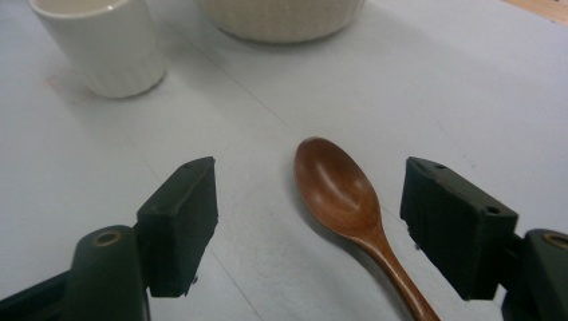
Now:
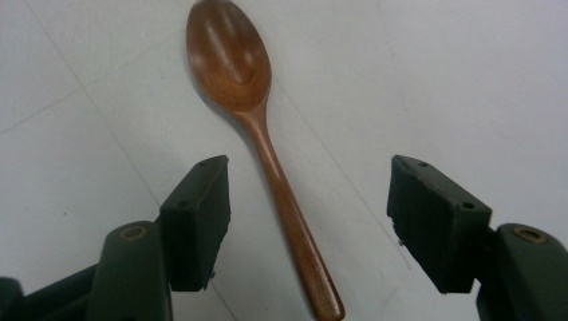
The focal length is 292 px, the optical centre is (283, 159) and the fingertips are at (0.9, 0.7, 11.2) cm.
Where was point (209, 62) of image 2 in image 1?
[320, 191]
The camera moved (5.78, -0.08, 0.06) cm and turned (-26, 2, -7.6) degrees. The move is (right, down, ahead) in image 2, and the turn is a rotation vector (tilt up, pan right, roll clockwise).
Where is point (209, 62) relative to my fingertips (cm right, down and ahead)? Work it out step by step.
Same point in image 1: (320, 191)
Lens distortion: small
Without the rotation = (320, 191) rotated by (26, -2, 7.6) degrees = (316, 59)
Shift in x = 316 − 209 = 107 px
Pixels from centre = 316 − 283 = 33 px
Depth = (focal length × move right − pixels from centre × move ahead) ÷ shift = (292 × 5.78 − 33 × 0.06) ÷ 107 = (1687.76 − 1.98) ÷ 107 = 1685.78 ÷ 107 = 15.8 cm
Right of the camera = (x − centre x) × depth ÷ focal length = (209 − 283) × 15.8 ÷ 292 = -4.0 cm
Down from the camera = (y − centre y) × depth ÷ focal length = (62 − 159) × 15.8 ÷ 292 = -5.2 cm
Offset = (right, down, depth) − fingertips = (-4.0, -5.2, 15.8) − (0.9, 0.7, 11.2) = (-4.9, -5.9, 4.6) cm
Would the fingertips close on that exact spot? no
